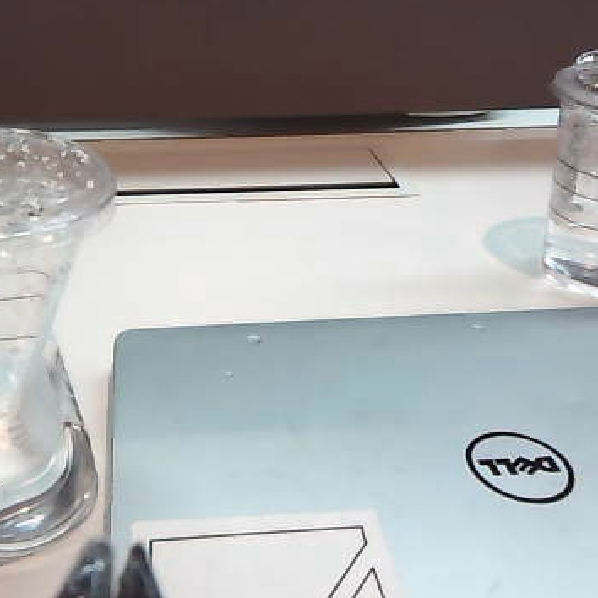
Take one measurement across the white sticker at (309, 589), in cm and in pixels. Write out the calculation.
Real size ~ 8.1 cm
Edges: (159, 589), (399, 589)
Size in pixels = 399 - 159 = 240 px
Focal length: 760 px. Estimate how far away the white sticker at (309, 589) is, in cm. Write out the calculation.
Depth = focal length * real size / size in pixels = 760 * 8.1 / 240 = 25.6 cm
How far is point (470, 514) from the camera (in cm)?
28.9
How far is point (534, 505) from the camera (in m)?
0.292
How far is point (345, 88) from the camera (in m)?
0.720
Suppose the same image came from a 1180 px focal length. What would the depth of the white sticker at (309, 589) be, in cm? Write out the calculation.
Depth = focal length * real size / size in pixels = 1180 * 8.1 / 240 = 39.8 cm
